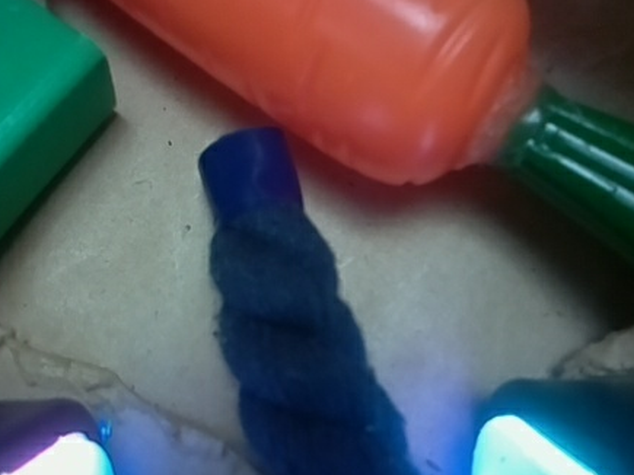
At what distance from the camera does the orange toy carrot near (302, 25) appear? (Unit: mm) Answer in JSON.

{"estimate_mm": 54}

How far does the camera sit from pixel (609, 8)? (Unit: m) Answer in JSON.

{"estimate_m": 0.069}

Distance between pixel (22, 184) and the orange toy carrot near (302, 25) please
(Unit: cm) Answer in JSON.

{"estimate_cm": 4.0}

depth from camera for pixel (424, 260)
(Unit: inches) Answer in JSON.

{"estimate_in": 2.7}

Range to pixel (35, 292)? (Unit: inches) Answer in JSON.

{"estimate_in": 2.5}

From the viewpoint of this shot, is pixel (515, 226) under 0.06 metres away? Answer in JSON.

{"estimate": false}

